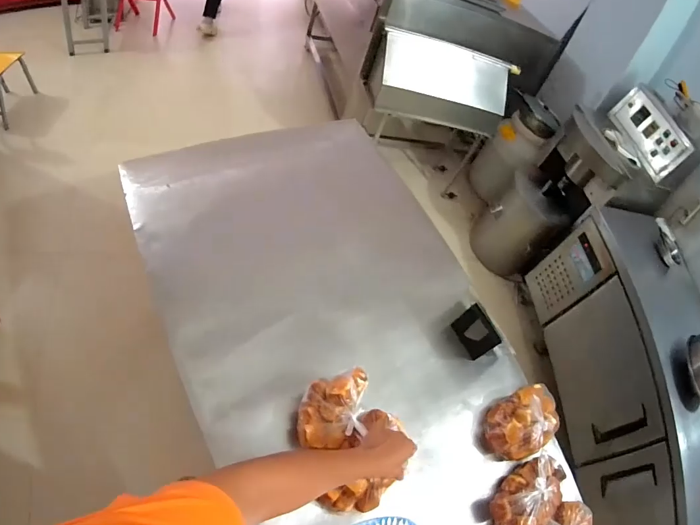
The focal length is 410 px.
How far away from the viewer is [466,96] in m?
1.92

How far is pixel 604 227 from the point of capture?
1.62 m

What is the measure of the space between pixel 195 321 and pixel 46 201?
1386 mm

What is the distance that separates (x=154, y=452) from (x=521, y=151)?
237.9 cm

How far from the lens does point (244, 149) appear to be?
1141 millimetres

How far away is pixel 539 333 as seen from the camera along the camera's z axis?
2.08 m

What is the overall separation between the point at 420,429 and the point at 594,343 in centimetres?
116.1

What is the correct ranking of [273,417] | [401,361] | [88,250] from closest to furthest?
[273,417]
[401,361]
[88,250]

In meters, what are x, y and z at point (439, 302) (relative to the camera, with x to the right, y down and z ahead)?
(0.244, 0.106, 1.079)

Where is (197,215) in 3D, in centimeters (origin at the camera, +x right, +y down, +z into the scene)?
(-38.3, -12.2, 97.3)

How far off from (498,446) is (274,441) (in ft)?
1.68

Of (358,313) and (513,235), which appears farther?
(513,235)

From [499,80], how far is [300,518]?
2.05m

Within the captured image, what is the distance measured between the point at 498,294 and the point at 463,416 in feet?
4.62

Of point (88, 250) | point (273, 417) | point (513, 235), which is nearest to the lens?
point (273, 417)

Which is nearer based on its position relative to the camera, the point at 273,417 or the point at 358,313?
the point at 273,417

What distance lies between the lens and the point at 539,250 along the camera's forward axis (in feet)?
6.59

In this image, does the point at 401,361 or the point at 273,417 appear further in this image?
the point at 401,361

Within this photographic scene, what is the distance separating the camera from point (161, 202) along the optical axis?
0.96m

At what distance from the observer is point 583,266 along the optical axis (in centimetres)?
168.1

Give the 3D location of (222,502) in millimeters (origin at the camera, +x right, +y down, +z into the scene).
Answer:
(-106, 219, 308)

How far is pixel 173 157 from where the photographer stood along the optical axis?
1.07 meters

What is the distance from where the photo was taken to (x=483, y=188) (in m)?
2.23
